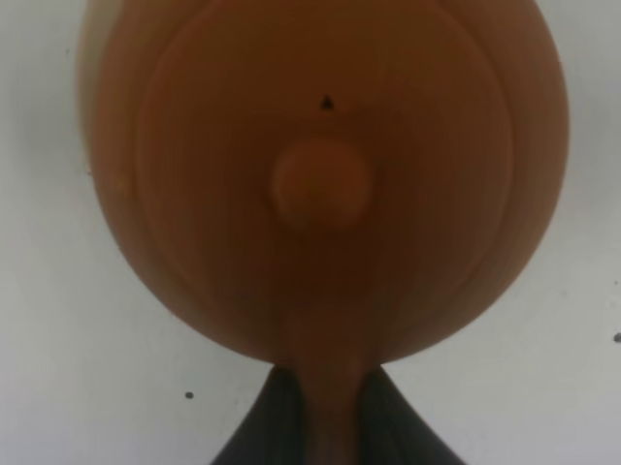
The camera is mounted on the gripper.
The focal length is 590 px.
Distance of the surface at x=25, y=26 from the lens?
0.17 meters
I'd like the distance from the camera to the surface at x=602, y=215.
0.18 meters
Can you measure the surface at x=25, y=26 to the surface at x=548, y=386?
0.20 meters
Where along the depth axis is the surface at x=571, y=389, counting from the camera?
0.20 meters
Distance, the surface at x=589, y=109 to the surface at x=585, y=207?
0.03 meters
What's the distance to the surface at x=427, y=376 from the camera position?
0.20 meters
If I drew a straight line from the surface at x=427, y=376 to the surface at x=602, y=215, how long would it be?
0.08 meters
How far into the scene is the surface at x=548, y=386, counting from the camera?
0.20 meters
